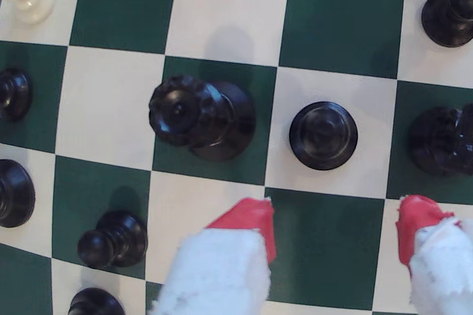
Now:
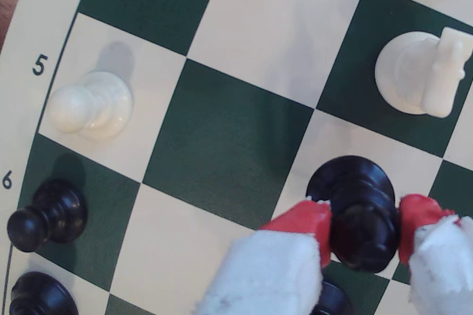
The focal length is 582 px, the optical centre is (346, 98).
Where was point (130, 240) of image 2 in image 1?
[65, 97]
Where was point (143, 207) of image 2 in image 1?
[71, 64]
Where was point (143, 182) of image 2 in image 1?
[69, 44]
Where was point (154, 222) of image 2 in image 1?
[81, 74]
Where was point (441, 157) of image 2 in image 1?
out of view
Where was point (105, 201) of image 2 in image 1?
[44, 71]
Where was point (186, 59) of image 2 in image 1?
out of view
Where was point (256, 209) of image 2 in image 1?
[155, 35]
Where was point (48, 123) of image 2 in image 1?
[0, 29]
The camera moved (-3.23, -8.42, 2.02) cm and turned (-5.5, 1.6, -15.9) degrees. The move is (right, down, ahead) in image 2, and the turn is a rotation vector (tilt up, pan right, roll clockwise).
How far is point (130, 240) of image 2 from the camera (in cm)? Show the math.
Match in image 1: (65, 97)
Lens distortion: too large to triangulate
Depth ≈ 15.0 cm
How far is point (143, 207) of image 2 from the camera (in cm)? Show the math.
Match in image 1: (71, 64)
Lens distortion: too large to triangulate
Depth ≈ 15.0 cm
